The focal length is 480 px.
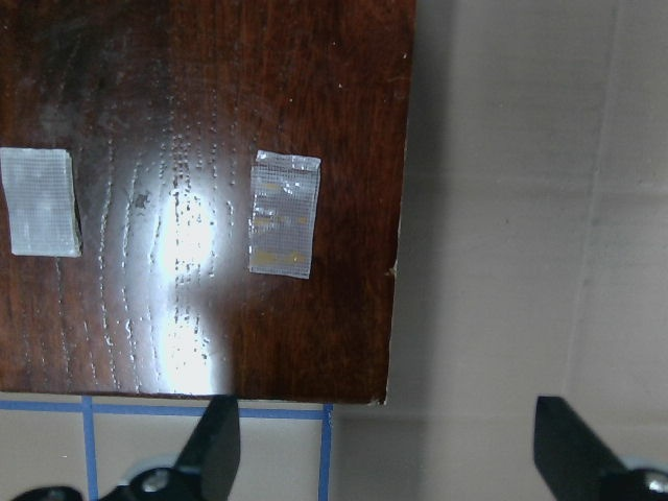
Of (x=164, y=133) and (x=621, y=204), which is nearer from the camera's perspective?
(x=164, y=133)

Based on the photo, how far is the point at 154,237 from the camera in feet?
0.780

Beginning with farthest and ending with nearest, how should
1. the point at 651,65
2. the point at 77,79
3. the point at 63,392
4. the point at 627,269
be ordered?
the point at 627,269 → the point at 651,65 → the point at 63,392 → the point at 77,79

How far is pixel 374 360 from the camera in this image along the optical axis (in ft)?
0.827

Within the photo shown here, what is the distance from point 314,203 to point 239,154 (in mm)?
42

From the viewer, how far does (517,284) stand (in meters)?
0.457

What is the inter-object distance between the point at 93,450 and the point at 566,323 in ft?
1.567

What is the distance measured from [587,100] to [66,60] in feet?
1.328

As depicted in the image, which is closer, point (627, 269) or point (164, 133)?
point (164, 133)

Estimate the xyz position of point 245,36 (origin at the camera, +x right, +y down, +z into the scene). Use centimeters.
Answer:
(-4.2, -9.9, 22.2)

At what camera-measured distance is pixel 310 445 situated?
0.479m

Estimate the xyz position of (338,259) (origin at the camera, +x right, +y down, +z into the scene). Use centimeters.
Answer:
(0.1, 0.4, 24.2)

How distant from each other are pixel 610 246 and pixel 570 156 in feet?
0.318

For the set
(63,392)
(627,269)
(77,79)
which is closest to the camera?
(77,79)

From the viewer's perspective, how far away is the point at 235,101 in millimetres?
227

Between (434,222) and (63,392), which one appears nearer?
(63,392)

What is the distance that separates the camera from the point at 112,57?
0.729 feet

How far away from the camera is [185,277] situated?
24.2cm

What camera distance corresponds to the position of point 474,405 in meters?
0.478

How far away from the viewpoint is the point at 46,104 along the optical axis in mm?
225

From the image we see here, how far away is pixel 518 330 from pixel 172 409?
34.2 cm

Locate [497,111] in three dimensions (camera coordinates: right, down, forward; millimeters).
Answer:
(141, -124, 426)

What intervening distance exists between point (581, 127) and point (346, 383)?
0.331 m
